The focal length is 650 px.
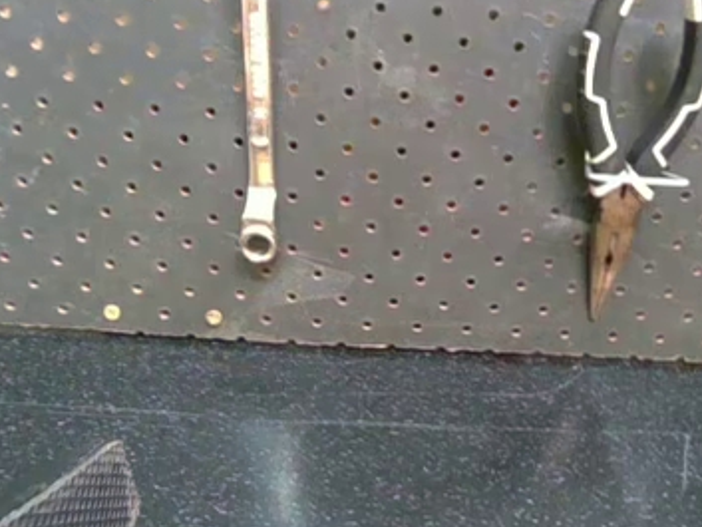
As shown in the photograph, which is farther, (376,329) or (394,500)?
(376,329)

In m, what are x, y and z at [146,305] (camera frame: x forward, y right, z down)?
(0.343, -0.102, 0.021)

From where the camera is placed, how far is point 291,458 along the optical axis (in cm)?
28.3

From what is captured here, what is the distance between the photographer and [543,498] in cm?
26.3

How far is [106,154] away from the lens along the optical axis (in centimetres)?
31.9

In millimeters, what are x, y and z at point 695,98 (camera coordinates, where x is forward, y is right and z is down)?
(261, 150, -72)

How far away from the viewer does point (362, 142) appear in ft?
1.004

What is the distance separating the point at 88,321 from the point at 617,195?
26.9cm

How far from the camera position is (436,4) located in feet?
0.928

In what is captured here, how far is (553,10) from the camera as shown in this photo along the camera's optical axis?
278 millimetres

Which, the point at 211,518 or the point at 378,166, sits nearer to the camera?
the point at 211,518

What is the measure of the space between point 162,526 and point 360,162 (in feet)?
0.571

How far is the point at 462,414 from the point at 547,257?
0.290 ft

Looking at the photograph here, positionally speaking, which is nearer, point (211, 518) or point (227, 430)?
point (211, 518)

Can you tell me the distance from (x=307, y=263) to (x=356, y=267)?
0.025 metres

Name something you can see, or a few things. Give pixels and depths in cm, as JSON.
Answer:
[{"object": "wrench", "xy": [259, 76], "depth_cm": 29.2}, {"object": "pliers", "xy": [613, 231], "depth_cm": 29.9}]

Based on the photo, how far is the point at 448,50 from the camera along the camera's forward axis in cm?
28.9

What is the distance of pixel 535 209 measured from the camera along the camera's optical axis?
1.013 feet
